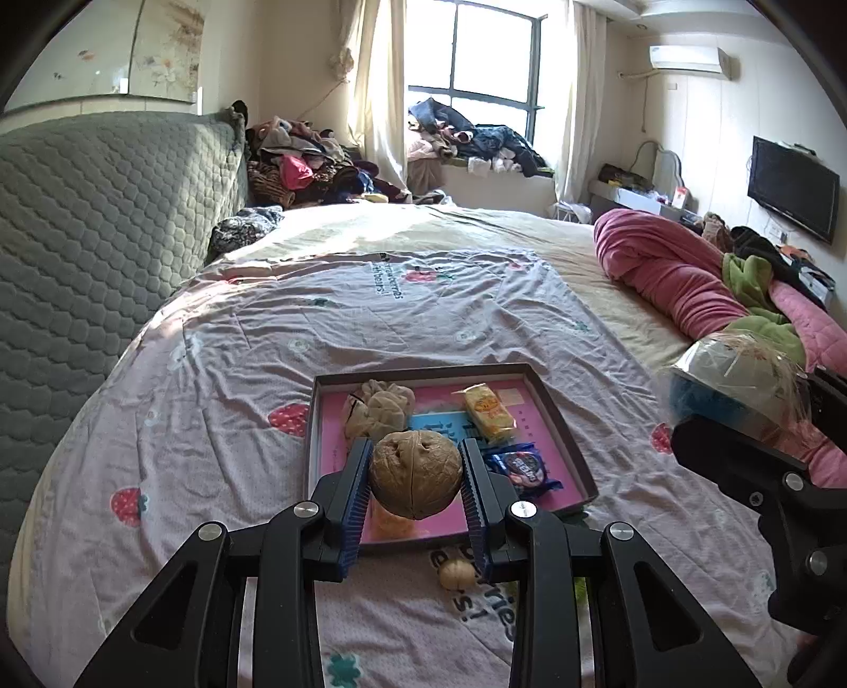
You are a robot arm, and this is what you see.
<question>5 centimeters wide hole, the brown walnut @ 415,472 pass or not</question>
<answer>yes</answer>
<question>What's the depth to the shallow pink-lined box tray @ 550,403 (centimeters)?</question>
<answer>The depth is 40.9 centimeters.</answer>
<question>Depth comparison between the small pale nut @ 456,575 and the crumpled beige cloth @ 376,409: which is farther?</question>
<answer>The crumpled beige cloth sits farther back.</answer>
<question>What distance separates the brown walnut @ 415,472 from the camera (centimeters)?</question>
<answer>9.7 centimeters from the camera.</answer>
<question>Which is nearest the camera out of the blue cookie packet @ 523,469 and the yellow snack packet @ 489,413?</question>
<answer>The blue cookie packet is closer to the camera.</answer>
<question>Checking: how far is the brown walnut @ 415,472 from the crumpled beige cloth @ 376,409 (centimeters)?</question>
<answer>27.9 centimeters or so.</answer>
